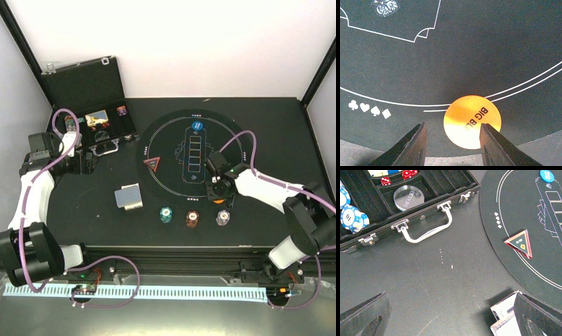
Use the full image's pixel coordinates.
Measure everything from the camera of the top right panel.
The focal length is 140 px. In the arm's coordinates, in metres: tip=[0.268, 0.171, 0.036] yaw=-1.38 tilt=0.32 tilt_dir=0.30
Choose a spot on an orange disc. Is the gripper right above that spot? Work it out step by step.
Orange disc: pixel (472, 122)
Where the gripper would land: (454, 119)
Error right in the picture ≈ 0.015 m
Error up in the picture ≈ -0.002 m
Picture right, in the arm's axes = (cos(yaw), sin(yaw)) = (cos(-1.38), sin(-1.38)) = (0.190, -0.982)
Picture up, in the arm's axes = (-sin(yaw), cos(yaw)) = (0.982, 0.190)
Move = error right × picture right + error up × picture up = 0.015 × (0.190, -0.982) + (-0.002) × (0.982, 0.190) = (0.001, -0.015) m
Target = tip + move = (0.268, 0.171) + (0.001, -0.015) = (0.269, 0.156) m
Distance to move = √(0.001² + (-0.015)²) = 0.015 m
Lined up (within 0.02 m)? 0.015 < 0.02, so yes
